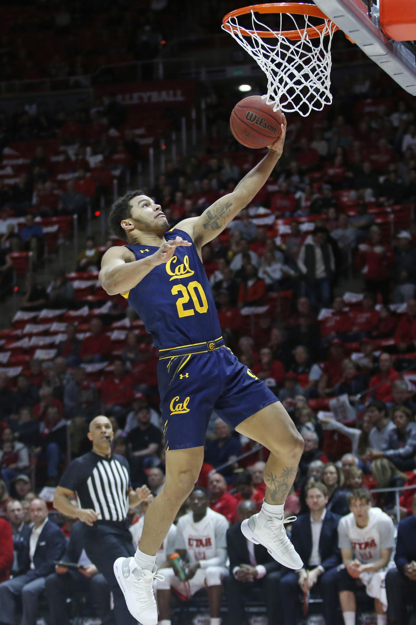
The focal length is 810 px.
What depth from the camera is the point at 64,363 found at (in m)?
13.0

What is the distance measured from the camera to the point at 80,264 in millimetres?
15219

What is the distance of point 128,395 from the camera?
12.2m

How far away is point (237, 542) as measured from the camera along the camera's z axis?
848 cm

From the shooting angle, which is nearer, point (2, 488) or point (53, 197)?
point (2, 488)

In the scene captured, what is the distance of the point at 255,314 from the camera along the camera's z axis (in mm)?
12766

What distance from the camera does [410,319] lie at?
11.5 m

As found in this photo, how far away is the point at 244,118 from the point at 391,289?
7.67 metres

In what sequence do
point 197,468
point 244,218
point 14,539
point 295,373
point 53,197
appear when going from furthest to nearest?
point 53,197, point 244,218, point 295,373, point 14,539, point 197,468

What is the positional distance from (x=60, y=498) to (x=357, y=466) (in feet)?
10.9

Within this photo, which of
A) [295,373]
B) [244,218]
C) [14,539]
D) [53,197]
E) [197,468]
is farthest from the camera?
[53,197]

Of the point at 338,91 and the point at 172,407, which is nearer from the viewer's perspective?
the point at 172,407

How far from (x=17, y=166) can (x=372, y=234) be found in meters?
9.26

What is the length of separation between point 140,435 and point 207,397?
20.2ft

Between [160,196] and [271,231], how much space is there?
3.03 metres

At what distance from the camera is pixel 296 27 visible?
5656mm

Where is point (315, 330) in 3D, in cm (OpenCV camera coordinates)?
(158, 26, 1196)

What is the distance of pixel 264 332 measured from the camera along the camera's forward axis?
1257cm

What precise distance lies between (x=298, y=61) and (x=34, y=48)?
19.0 m

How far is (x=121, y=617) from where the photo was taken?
7559 mm

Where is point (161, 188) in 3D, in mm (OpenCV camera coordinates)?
(-929, -2500, 16344)

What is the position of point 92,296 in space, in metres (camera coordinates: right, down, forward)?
(-2.09, -0.29, 14.72)
